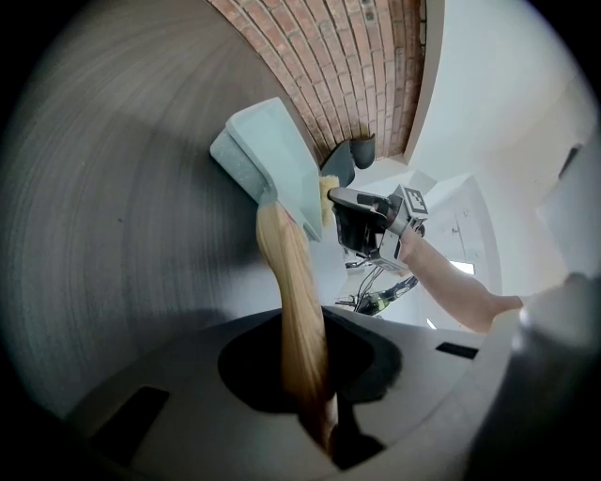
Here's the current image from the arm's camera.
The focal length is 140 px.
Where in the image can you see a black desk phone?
The camera can't see the black desk phone from here.
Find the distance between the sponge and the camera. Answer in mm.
roughly 240 mm
